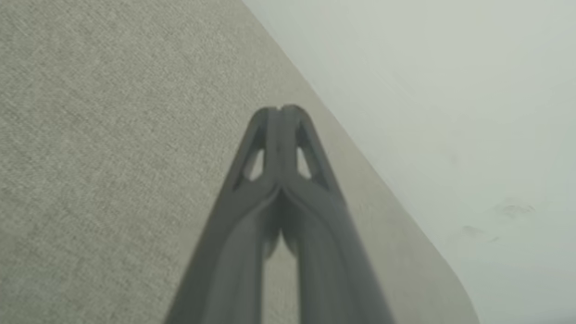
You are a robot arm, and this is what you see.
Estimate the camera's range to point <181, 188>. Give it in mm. 253
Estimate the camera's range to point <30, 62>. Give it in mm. 199
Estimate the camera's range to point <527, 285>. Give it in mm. 1094
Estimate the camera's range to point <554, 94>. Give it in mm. 714
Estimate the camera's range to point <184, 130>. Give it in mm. 272
